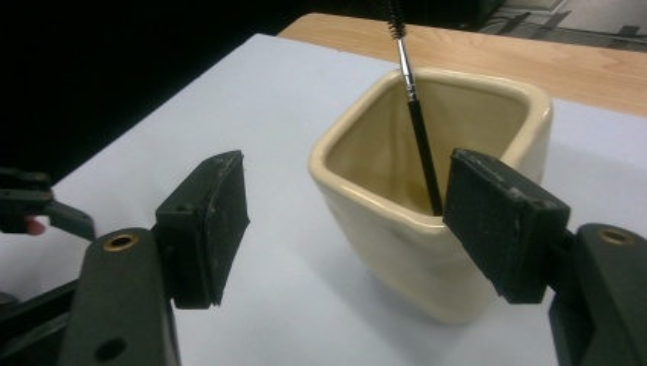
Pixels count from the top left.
> Quick one: the surface at [415, 159] or the surface at [128, 141], which is farther out from the camera?
The surface at [128, 141]
> distance from camera to the surface at [258, 327]?
8.9 in
> Report the depth value at the surface at [638, 208].
7.5 in
> I need to know: is the surface at [183, 255] over 4.9 in from the camera?
Nope
